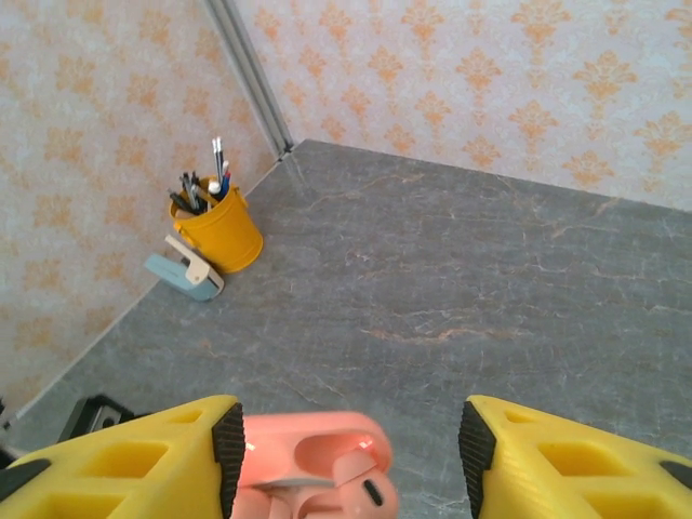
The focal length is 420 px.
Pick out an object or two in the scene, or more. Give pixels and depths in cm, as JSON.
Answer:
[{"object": "case", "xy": [315, 466], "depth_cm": 13.3}, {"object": "pen cup", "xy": [222, 231], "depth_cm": 59.1}]

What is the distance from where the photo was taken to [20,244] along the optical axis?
22.79 inches

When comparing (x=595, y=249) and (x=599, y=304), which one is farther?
(x=595, y=249)

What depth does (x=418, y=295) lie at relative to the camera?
1.723 feet

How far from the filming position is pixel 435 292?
522 millimetres

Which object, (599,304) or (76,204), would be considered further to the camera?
(76,204)

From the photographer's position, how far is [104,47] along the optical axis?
0.591 meters

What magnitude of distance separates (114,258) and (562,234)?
2.215ft

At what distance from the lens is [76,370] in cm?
60.0

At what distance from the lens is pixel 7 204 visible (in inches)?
21.84

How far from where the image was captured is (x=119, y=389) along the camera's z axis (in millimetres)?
555

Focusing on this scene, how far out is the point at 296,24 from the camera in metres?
0.653

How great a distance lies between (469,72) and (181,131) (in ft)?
1.566

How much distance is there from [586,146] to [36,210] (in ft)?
2.417

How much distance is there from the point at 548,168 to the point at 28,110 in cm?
69.3

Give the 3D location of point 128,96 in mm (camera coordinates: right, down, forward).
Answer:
(-336, -241, 634)

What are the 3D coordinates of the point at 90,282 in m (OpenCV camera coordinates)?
(-0.416, 0.043, 0.670)

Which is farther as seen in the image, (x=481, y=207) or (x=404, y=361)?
(x=481, y=207)
